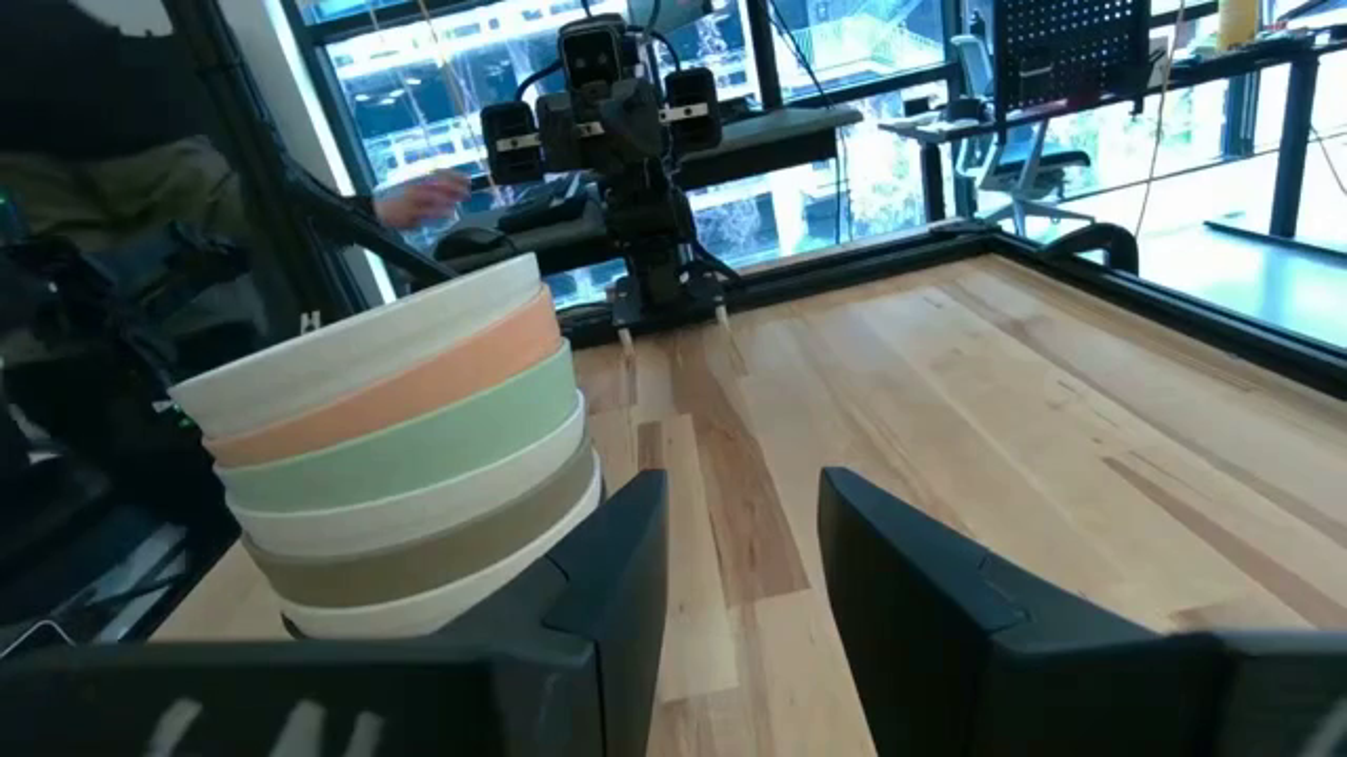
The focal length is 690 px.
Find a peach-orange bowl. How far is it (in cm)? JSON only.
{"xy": [512, 345], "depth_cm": 25.8}
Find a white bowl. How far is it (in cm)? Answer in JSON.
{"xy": [310, 369], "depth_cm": 22.1}
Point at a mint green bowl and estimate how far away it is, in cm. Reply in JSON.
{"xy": [478, 430], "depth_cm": 24.7}
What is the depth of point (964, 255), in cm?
76.6
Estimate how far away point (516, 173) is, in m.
0.57
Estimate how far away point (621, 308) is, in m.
0.77
